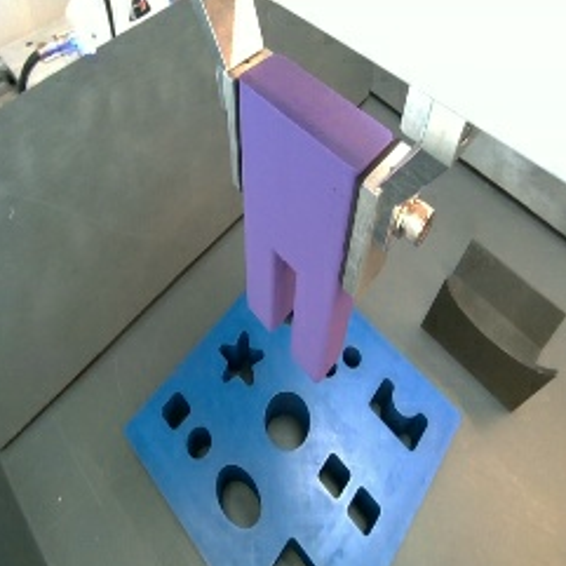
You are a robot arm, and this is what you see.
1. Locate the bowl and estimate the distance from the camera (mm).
no bowl in view
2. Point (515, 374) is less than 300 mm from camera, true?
nope
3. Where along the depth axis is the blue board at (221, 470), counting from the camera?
328 mm
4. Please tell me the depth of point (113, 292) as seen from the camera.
421 mm
